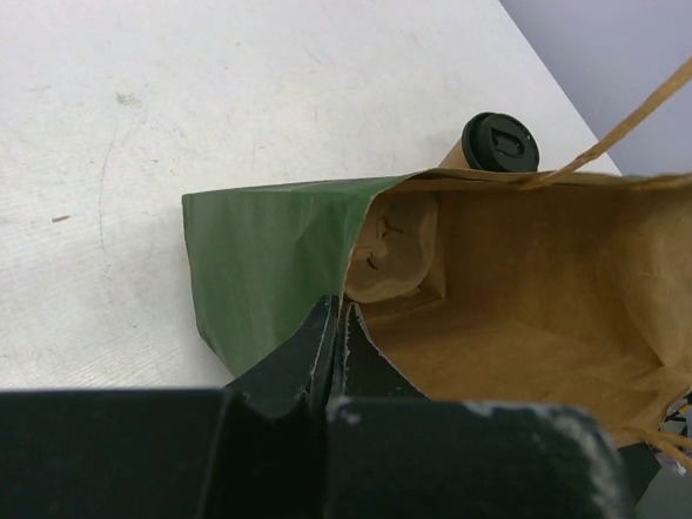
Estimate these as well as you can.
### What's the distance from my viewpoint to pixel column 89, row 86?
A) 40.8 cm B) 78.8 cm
A

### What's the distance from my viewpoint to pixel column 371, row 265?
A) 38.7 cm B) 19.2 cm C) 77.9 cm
A

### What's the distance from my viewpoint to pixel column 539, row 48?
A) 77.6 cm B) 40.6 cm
A

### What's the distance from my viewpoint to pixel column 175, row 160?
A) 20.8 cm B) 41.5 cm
B

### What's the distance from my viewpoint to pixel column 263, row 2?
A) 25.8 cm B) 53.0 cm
B

